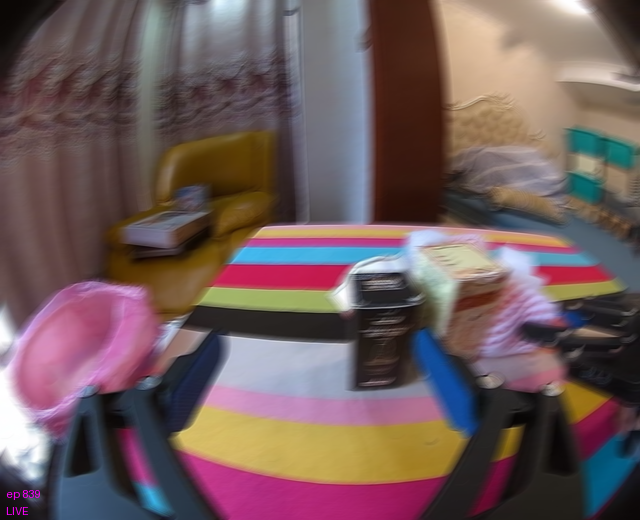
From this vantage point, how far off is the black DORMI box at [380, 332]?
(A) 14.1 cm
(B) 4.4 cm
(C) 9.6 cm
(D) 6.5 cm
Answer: (A) 14.1 cm
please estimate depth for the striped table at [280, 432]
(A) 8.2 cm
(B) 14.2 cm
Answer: (B) 14.2 cm
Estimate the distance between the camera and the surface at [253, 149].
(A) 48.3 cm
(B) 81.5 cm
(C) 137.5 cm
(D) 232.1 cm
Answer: (C) 137.5 cm
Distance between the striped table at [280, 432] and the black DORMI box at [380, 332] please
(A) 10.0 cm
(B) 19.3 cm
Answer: (A) 10.0 cm
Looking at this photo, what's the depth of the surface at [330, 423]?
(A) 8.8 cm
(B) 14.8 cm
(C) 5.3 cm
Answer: (B) 14.8 cm
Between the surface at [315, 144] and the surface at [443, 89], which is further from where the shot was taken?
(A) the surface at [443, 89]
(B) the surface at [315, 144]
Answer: (B) the surface at [315, 144]
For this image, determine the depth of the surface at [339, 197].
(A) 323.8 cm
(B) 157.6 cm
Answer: (B) 157.6 cm
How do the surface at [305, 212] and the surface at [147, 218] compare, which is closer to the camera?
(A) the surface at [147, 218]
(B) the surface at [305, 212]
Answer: (A) the surface at [147, 218]
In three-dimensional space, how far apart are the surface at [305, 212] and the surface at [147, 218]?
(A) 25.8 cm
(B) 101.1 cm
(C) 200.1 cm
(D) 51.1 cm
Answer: (B) 101.1 cm
